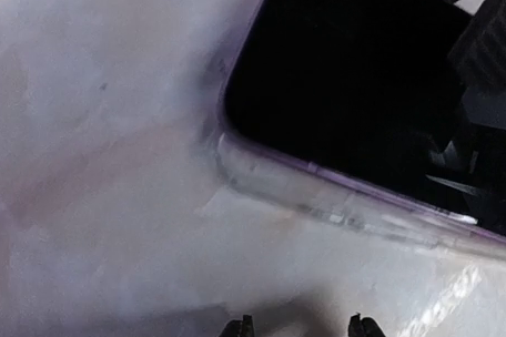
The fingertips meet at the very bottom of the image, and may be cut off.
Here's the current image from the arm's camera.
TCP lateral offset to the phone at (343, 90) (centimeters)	right 1.1
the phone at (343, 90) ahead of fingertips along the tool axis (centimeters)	3.6
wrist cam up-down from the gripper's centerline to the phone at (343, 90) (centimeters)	up 5.4
